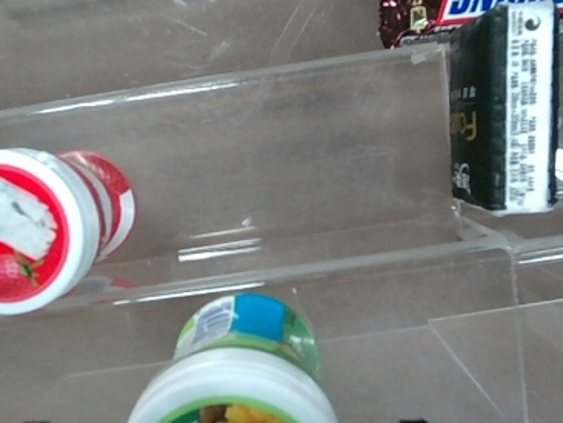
**Question:** Give me the depth of the point at (437, 97). Report lengths in meters.
**Answer:** 0.281 m.

**Question:** Give me the depth of the point at (180, 5). Report lengths in meters.
**Answer:** 0.347 m.

**Question:** Give me the depth of the point at (485, 300). Report lengths in meters.
**Answer:** 0.220 m.

**Question:** Give me the depth of the point at (499, 91). Report lengths in meters.
**Answer:** 0.215 m.

**Question:** Give me the depth of the point at (223, 6). Report lengths in meters.
**Answer:** 0.347 m.

**Question:** Give me the depth of the point at (477, 154). Report lengths in meters.
**Answer:** 0.229 m.

